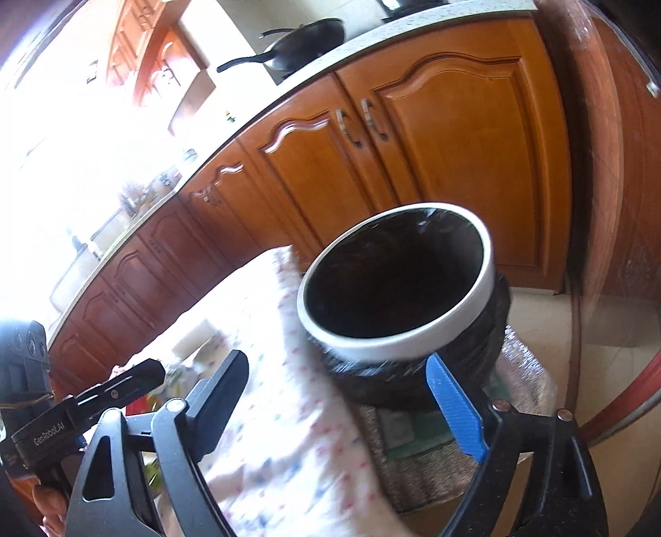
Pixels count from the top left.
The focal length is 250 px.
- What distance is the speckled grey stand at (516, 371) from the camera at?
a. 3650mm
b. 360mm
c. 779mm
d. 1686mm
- b
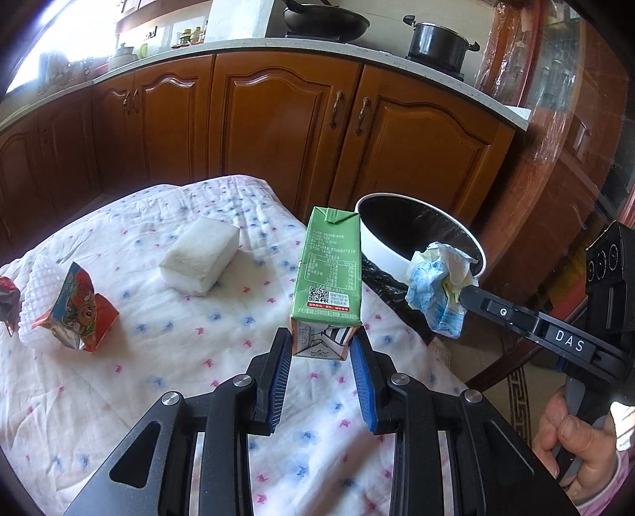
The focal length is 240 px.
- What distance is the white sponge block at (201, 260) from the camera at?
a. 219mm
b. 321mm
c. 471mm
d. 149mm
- a
